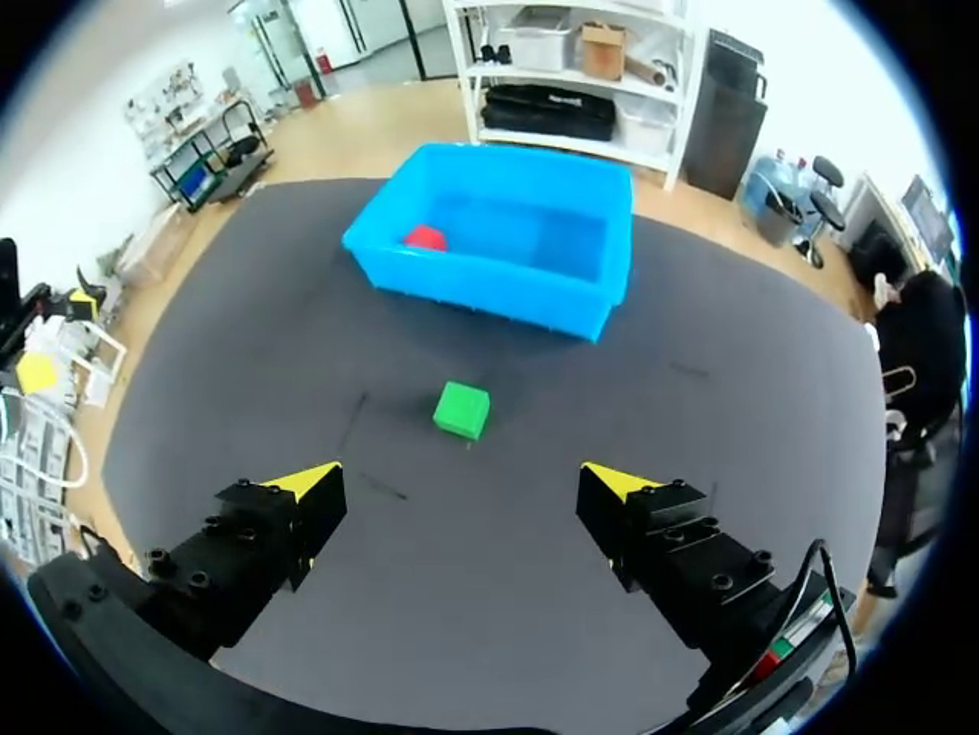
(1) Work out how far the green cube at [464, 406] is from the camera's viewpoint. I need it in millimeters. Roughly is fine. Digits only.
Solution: 219
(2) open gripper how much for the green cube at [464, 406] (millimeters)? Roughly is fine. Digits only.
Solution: 32
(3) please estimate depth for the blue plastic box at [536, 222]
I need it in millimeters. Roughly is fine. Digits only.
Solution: 319
